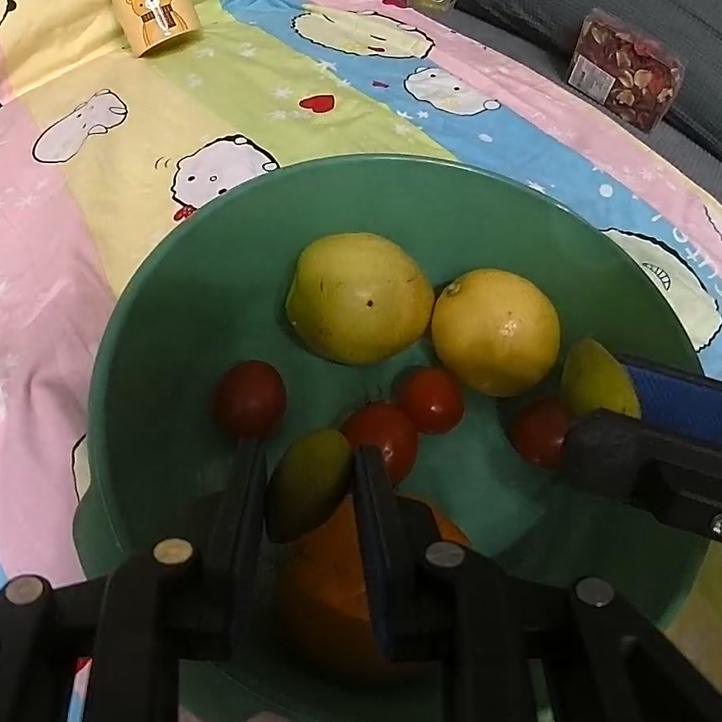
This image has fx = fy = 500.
Suppose the picture is mirrored left-to-right. Is the green oval fruit at (310, 478) then to the right or left of the pale yellow fruit at (494, 329)?

right

Which appears later when sweeping across the photo from left to right, the pale yellow fruit at (494, 329) or the green oval fruit at (310, 478)?

the pale yellow fruit

With y measured upward from the image's bottom edge, is the y of the green oval fruit at (310, 478) greater than the y of the pale yellow fruit at (494, 329)?

no

If the pale yellow fruit at (494, 329) were used as a stand-in for the size of the green oval fruit at (310, 478), would that underestimate or overestimate the size of the green oval fruit at (310, 478)?

overestimate

